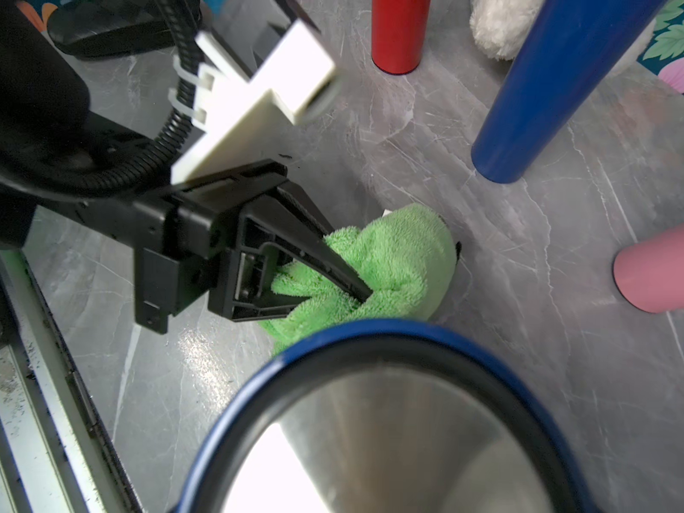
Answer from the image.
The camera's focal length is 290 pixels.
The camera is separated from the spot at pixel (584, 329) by 24.7 cm.
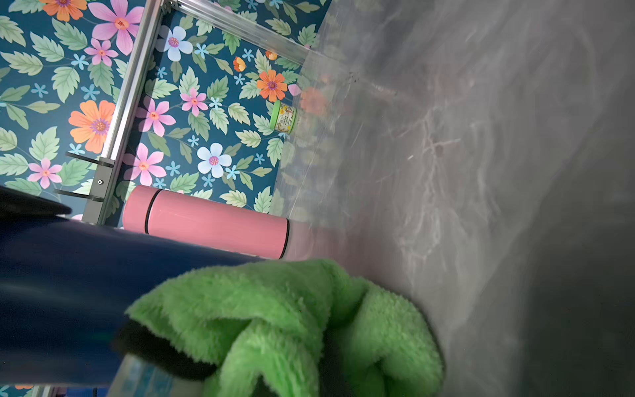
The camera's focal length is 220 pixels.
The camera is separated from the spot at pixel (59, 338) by 7.8 cm.
